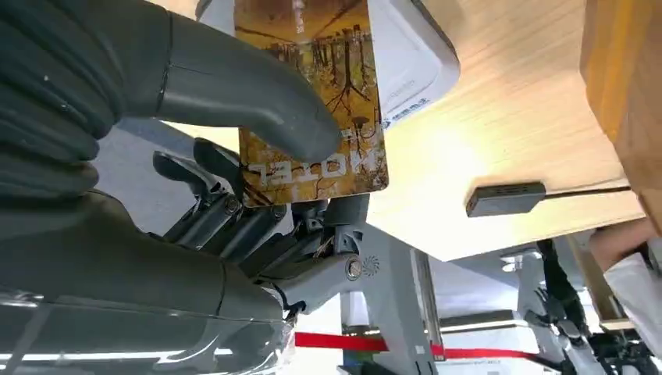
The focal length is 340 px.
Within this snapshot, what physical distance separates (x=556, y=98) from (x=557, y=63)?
0.038m

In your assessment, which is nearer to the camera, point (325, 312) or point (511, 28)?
point (511, 28)

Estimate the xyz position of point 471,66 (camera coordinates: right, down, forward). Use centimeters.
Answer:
(8.7, -7.7, 20.9)

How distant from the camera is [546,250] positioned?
1.836m

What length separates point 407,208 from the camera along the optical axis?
1.281 feet

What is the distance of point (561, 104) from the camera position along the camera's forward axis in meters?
0.245

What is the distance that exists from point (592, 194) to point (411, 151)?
24.0 cm

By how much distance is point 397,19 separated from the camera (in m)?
0.145

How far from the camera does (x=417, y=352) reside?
1.281m

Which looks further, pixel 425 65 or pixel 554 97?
pixel 554 97

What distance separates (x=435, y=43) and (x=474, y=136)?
0.133 meters

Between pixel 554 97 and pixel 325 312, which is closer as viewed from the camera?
pixel 554 97

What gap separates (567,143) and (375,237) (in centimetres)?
124.7

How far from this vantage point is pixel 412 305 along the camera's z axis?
1398 millimetres

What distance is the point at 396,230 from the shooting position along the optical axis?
0.450 m

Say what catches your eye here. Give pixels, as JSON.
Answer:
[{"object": "card", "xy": [355, 86]}]

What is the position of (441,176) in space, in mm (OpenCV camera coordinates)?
(107, -14, 330)

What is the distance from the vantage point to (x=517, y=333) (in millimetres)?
5725
